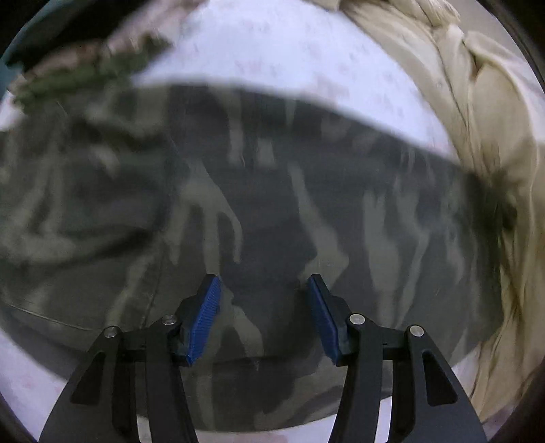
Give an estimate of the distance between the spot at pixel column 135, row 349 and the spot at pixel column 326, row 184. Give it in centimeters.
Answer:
15.6 cm or so.
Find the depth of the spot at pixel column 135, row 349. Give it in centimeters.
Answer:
5.9 cm or so.
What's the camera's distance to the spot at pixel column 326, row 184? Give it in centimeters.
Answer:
The spot at pixel column 326, row 184 sits about 15.3 cm away.
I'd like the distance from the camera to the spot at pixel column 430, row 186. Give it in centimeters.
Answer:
It's 18.2 cm away.
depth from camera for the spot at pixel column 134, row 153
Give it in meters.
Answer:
Around 0.142 m.
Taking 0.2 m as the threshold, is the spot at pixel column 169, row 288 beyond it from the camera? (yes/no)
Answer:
No
